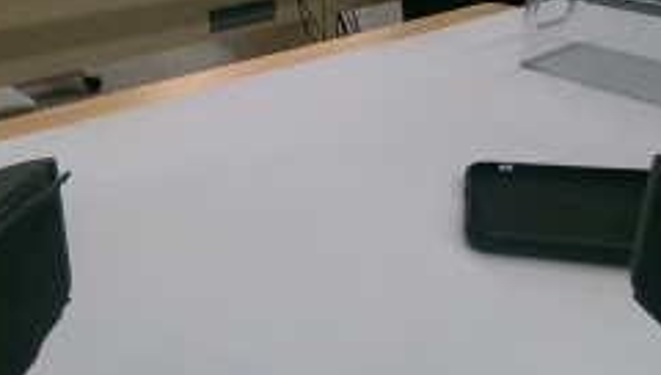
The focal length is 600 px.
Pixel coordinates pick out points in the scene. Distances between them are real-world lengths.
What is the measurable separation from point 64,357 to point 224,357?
0.064 m

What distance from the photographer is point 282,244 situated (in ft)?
0.987

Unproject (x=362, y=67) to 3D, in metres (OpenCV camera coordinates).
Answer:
(0.027, -0.107, 0.528)

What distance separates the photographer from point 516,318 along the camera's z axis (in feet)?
0.838

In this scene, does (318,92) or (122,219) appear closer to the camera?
(122,219)

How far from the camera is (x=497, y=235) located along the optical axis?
299mm

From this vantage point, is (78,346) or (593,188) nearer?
(78,346)

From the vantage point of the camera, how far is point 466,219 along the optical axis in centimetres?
31.0

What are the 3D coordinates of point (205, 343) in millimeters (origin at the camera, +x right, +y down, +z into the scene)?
(-51, 62, 242)

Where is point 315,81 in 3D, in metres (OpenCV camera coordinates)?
(-0.013, -0.089, 0.498)

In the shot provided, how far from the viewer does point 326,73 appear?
51.6cm

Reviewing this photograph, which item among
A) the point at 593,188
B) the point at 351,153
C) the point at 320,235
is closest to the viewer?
the point at 320,235

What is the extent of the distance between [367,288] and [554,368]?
0.080 m

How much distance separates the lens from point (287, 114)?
0.442 m

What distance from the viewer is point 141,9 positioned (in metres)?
1.468

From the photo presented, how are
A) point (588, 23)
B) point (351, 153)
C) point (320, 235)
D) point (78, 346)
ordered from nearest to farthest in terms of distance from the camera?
point (78, 346)
point (320, 235)
point (351, 153)
point (588, 23)

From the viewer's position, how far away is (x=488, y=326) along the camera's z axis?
0.251m

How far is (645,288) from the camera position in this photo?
0.317 feet

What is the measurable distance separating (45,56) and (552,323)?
4.660 feet

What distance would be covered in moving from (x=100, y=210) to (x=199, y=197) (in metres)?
0.056

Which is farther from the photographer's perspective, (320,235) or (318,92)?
(318,92)

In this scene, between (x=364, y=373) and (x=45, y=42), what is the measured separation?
1.395 meters

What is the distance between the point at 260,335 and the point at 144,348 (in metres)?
0.047
